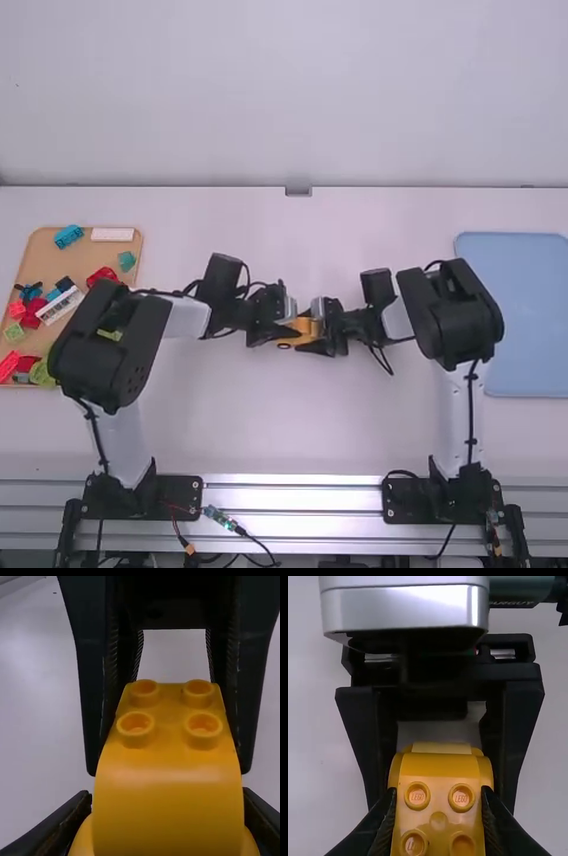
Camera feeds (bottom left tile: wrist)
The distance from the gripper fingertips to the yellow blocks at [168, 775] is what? about 4.7 cm
